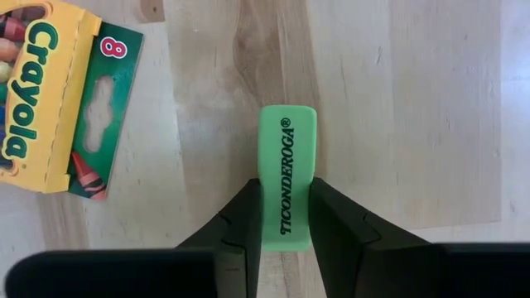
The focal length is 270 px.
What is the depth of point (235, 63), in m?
0.107
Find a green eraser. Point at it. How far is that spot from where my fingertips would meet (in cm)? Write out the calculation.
Where the fingertips would meet: at (289, 193), depth ≈ 10.9 cm
Green eraser: at (286, 173), depth ≈ 10.0 cm
Ahead = object depth - fingertip depth = 10.0 - 10.9 = -0.9 cm
Right of the fingertips ≈ -0.2 cm
Down from the fingertips ≈ -0.9 cm
Straight-line distance = √(ahead² + right² + down²) = √((-0.9)² + (-0.2)² + (-0.9)²) = 1.3 cm
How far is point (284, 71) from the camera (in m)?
0.108
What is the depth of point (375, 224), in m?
0.069
